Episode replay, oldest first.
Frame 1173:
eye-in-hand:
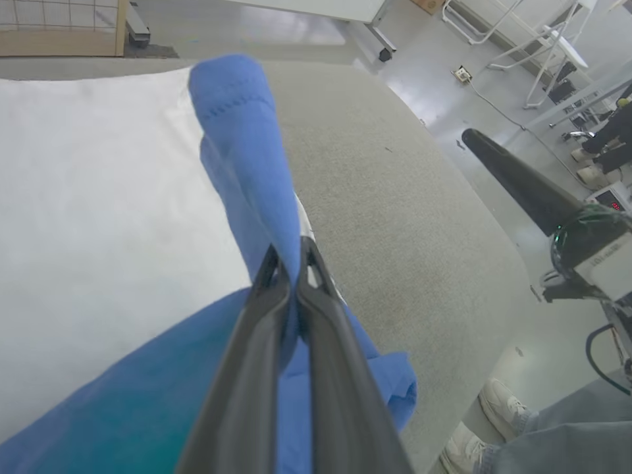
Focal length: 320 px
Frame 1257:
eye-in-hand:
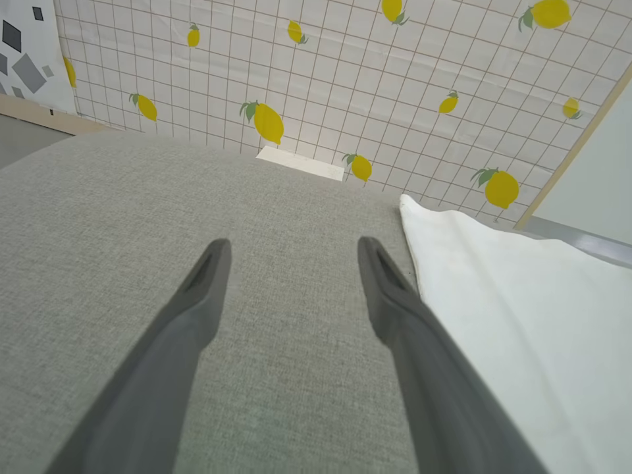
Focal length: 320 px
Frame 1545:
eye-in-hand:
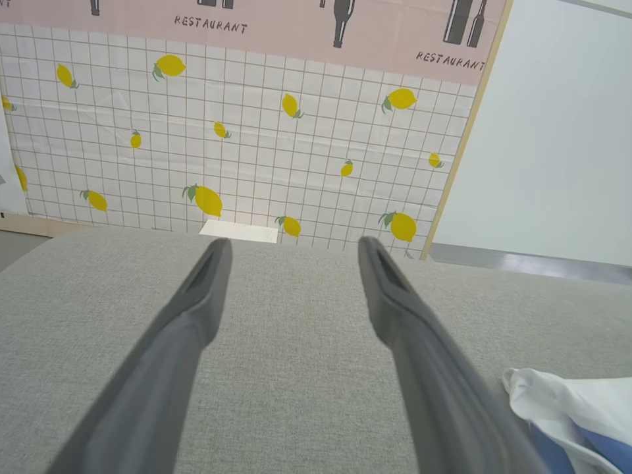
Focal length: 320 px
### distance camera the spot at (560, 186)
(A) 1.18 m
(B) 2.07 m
A

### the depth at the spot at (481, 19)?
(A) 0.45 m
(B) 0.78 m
B

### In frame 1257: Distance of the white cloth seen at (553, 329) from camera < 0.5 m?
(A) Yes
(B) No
A

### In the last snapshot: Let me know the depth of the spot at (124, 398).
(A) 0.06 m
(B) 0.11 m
A

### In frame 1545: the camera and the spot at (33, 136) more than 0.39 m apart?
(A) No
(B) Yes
B

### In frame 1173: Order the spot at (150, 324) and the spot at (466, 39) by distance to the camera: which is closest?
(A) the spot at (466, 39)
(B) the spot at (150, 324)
B

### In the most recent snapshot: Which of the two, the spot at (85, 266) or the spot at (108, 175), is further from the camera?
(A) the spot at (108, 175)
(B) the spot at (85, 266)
A

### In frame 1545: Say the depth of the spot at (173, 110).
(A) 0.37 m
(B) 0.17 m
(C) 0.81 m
C

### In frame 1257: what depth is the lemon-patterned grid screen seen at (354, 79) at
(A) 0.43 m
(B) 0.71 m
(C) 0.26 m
B

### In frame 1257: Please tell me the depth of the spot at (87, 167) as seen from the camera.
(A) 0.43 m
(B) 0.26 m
B

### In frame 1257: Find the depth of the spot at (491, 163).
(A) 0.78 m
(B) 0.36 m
A

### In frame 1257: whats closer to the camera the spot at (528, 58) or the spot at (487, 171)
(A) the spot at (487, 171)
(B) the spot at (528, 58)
B

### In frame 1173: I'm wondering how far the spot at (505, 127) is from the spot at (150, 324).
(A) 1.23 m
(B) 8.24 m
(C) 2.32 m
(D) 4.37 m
C

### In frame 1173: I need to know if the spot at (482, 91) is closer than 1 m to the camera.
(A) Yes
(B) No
B

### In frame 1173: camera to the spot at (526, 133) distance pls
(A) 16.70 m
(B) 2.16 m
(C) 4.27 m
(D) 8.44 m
B

